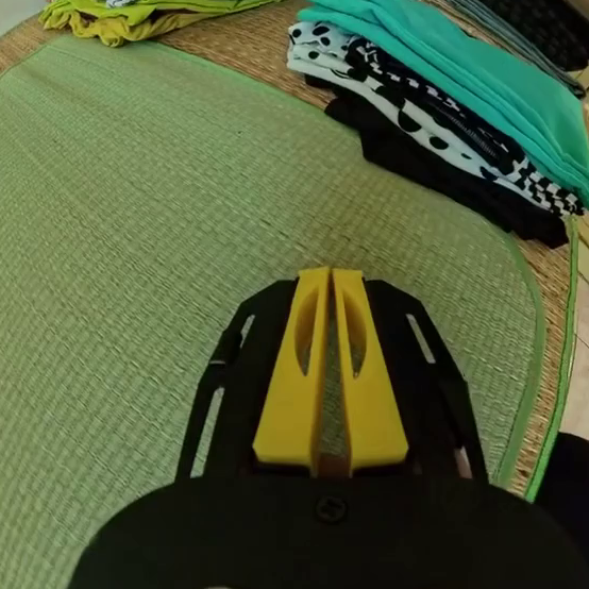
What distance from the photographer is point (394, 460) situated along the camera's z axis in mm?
60

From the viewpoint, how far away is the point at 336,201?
0.168 meters

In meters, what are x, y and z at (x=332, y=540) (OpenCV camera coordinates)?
(0.005, 0.045, 0.043)

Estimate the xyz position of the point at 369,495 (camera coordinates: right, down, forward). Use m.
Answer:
(0.013, 0.039, 0.049)

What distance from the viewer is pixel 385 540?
0.042m

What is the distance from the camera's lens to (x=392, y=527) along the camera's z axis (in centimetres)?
4.3

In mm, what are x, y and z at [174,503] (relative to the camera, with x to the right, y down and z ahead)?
(-26, 43, 51)

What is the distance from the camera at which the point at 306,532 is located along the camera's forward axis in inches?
1.77

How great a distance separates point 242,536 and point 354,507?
0.022m

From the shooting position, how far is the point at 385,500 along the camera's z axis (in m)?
0.048

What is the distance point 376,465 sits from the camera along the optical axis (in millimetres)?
61

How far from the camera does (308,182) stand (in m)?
0.169

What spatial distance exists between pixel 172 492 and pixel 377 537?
4.2 cm

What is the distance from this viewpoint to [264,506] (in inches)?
1.95
